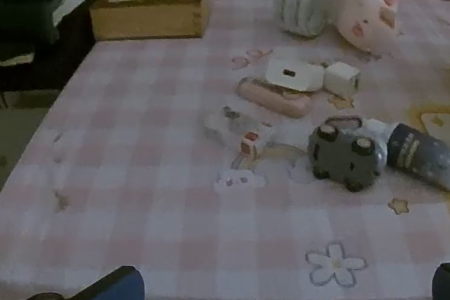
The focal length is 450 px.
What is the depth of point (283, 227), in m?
0.318
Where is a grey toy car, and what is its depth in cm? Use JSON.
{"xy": [345, 154], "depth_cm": 33.5}
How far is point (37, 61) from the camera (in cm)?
48.1
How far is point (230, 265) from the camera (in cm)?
29.0
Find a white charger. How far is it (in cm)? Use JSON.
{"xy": [311, 73], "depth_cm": 41.5}
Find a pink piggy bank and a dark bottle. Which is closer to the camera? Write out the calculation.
Pink piggy bank: at (365, 22), depth ≈ 49.5 cm
Dark bottle: at (427, 156), depth ≈ 34.5 cm
Compare the depths: 34.5 < 49.5
Answer: dark bottle
